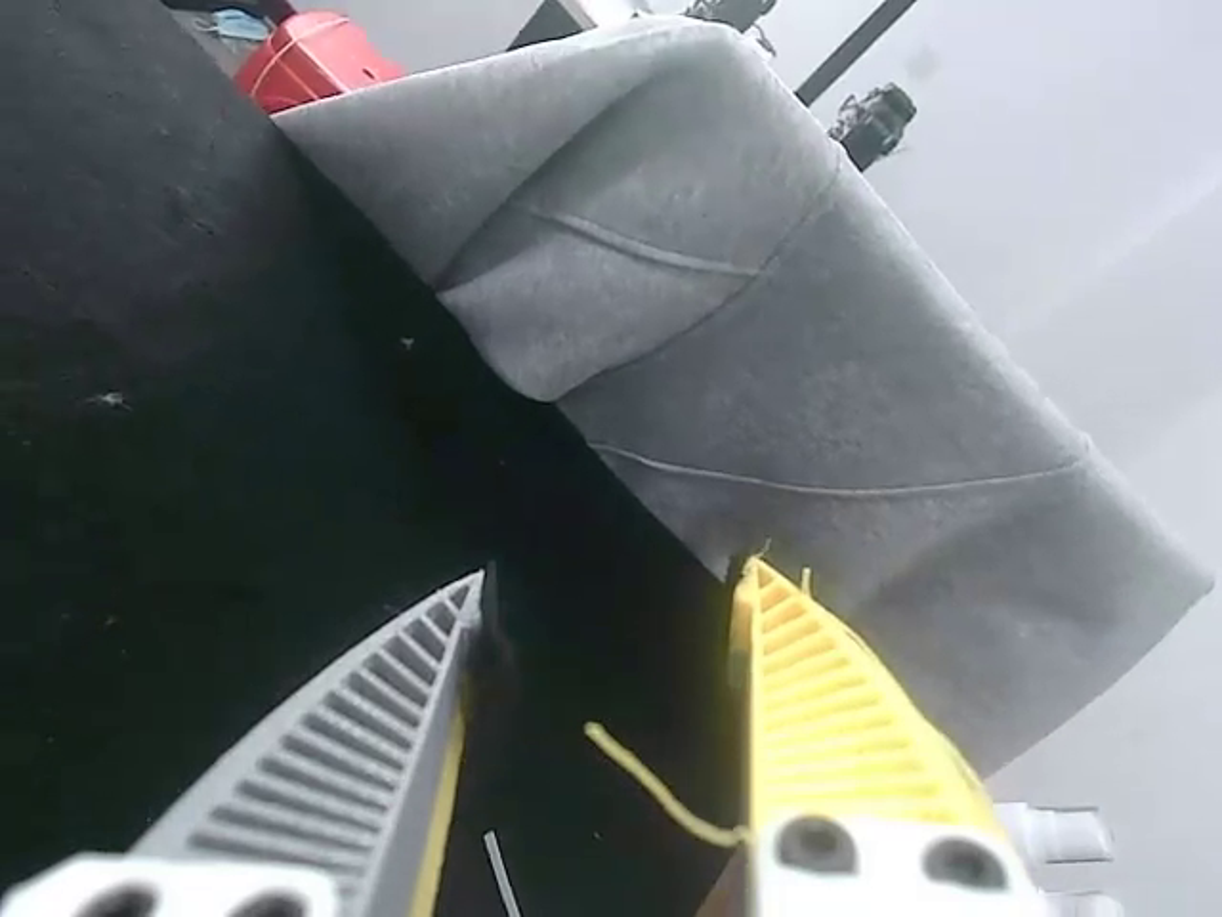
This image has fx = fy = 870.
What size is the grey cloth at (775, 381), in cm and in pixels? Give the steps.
Actual size ≈ 48.7 cm
Edges: (491, 59), (1069, 713)
Size in pixels = √((1069 − 491)² + (713 − 59)²) = 873 px
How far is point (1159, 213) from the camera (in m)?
1.432
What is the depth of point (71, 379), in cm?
29.5
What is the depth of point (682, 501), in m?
0.495
